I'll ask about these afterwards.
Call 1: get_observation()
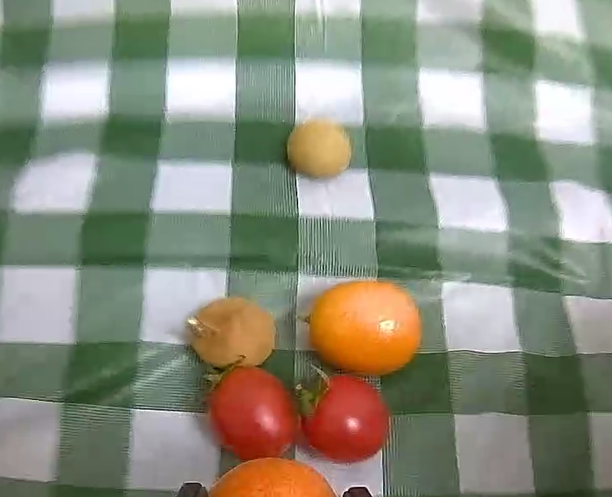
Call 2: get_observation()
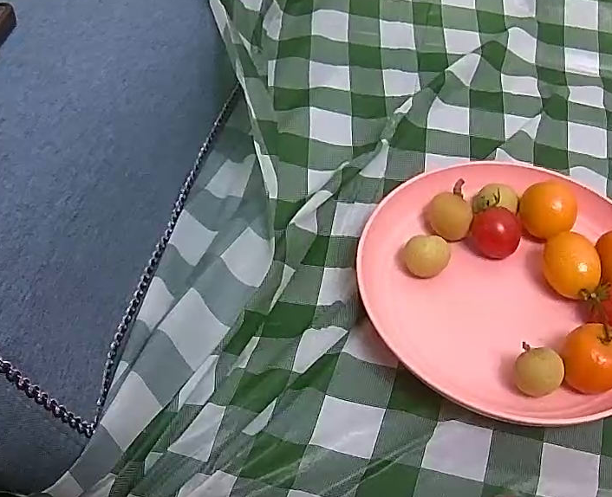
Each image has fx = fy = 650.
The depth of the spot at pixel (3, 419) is 0.233 metres.
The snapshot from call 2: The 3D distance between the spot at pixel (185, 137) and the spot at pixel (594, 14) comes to 0.400 metres.
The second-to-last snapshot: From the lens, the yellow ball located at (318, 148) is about 0.274 metres away.
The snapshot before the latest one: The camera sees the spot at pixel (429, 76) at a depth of 0.305 metres.
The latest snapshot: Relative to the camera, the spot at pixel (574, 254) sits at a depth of 0.363 metres.
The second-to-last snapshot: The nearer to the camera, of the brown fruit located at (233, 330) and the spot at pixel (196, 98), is the brown fruit located at (233, 330).
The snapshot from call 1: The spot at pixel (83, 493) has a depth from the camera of 0.204 metres.
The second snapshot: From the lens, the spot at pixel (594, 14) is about 0.539 metres away.
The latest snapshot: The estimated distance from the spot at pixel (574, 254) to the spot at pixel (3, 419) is 0.318 metres.
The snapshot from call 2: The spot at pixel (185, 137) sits 0.411 metres from the camera.
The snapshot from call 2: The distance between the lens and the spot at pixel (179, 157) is 0.402 metres.
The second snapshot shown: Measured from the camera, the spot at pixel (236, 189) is 0.417 metres away.
